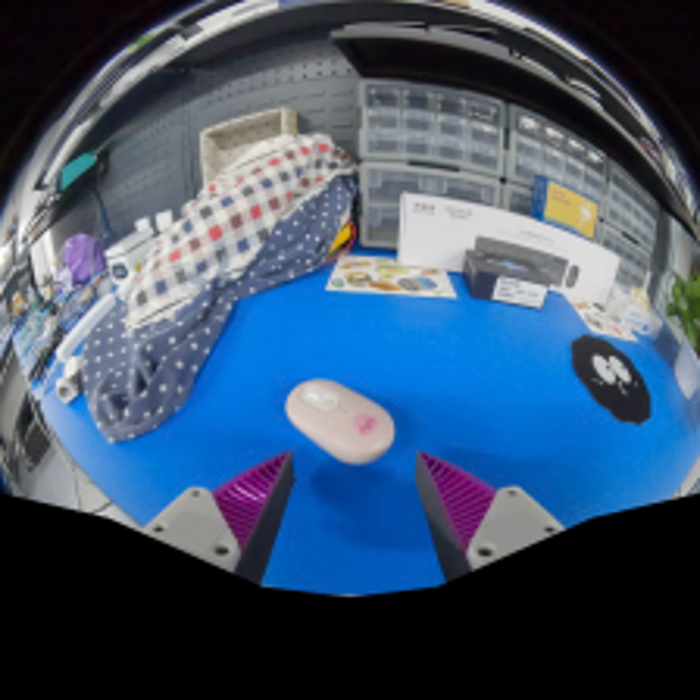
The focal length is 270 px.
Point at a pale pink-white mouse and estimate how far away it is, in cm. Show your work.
Pixel: (339, 417)
Opposite edges: (322, 446), (359, 391)
Size in pixels = sqrt((359 - 322)^2 + (446 - 391)^2) = 66 px
Real size: about 5.7 cm
Distance = focal length * real size / size in pixels = 270 * 5.7 / 66 = 23.3 cm
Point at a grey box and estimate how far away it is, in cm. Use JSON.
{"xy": [510, 264], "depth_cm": 41.2}
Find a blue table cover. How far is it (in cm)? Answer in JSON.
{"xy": [470, 376], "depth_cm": 28.6}
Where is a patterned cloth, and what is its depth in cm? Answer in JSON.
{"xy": [204, 267], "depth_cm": 35.0}
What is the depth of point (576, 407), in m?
0.238
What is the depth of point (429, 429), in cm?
23.7
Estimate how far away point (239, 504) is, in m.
0.094
